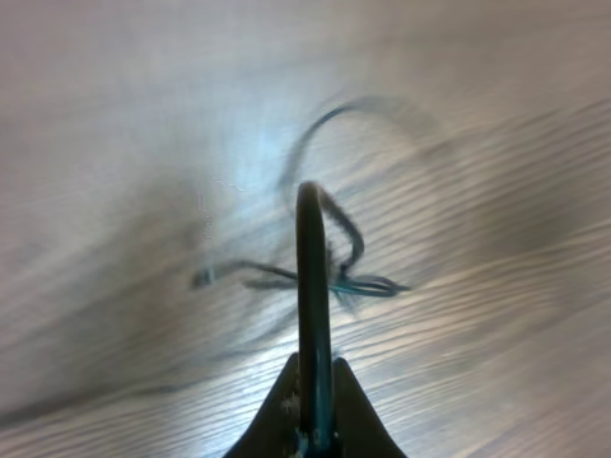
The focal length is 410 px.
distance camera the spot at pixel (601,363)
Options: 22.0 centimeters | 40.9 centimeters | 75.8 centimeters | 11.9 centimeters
40.9 centimeters
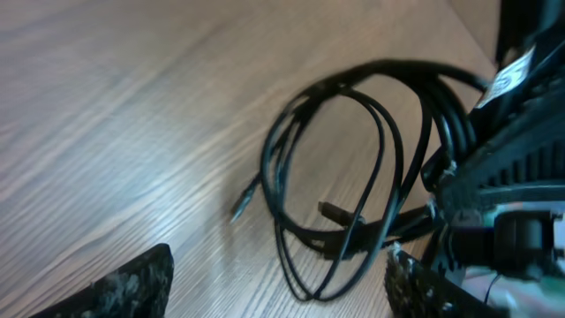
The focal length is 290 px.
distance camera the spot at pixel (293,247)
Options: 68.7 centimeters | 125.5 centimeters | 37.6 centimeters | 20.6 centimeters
37.6 centimeters
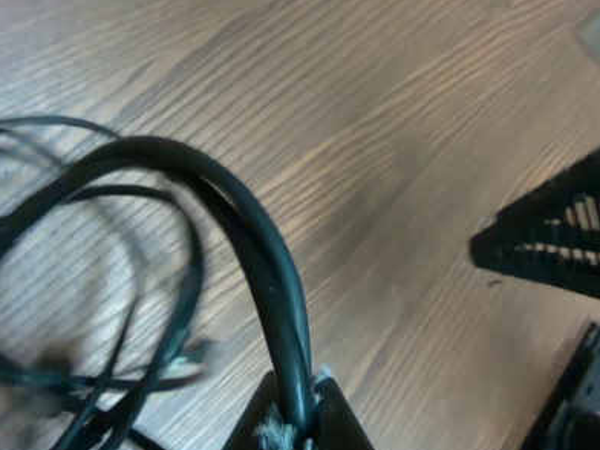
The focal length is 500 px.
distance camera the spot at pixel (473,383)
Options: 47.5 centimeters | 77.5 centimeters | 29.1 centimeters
47.5 centimeters
